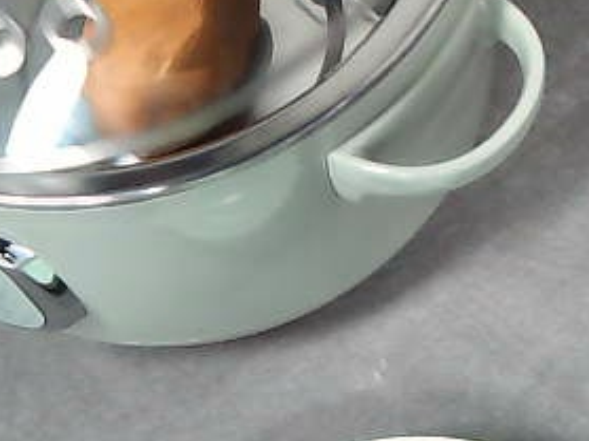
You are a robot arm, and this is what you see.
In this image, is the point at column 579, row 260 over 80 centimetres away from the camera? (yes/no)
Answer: no
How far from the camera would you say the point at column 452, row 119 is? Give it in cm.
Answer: Roughly 30.6 centimetres.
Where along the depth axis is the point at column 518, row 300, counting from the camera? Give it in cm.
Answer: Looks like 37.1 centimetres.
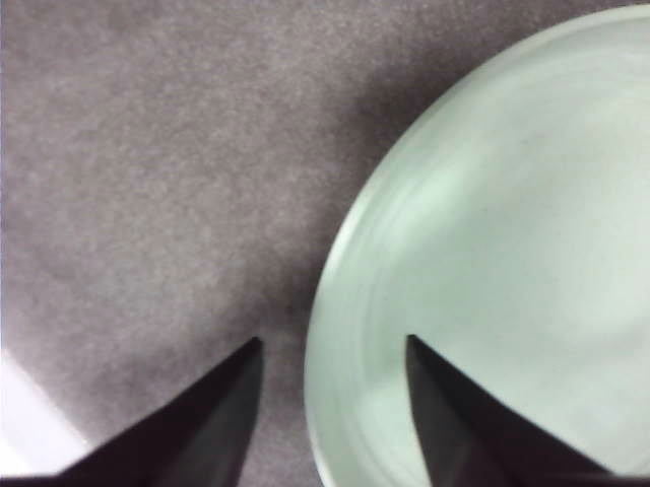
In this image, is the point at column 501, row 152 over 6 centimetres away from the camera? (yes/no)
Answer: yes
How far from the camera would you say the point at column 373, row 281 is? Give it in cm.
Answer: Roughly 14.0 centimetres.
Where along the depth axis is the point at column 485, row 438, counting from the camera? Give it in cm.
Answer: Looks like 7.7 centimetres.
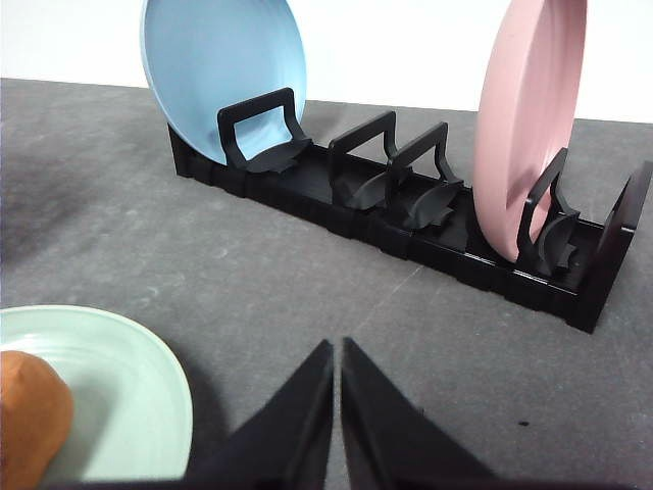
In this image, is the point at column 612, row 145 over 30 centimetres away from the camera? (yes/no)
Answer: yes
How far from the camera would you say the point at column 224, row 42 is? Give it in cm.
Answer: Roughly 46.3 centimetres.
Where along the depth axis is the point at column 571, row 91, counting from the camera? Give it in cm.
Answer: Looks like 38.3 centimetres.
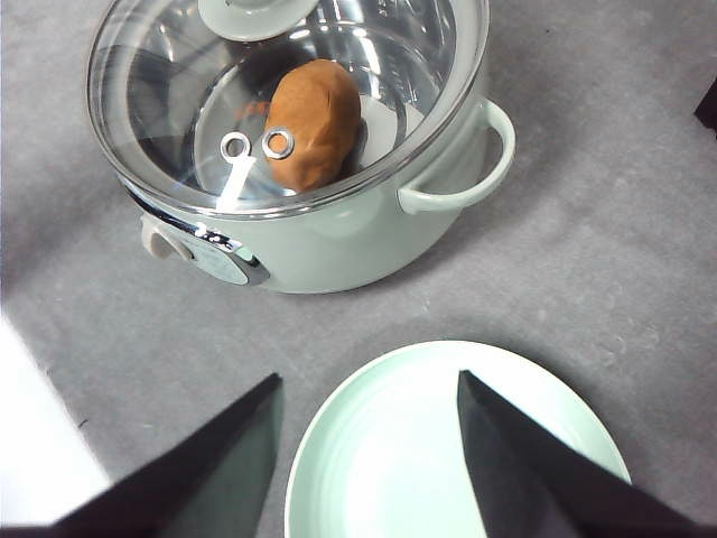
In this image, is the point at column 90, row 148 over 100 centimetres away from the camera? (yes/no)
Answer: no
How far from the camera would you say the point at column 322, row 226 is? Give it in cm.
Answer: Roughly 26.7 centimetres.
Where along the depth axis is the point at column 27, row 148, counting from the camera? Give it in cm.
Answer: Looks like 48.1 centimetres.
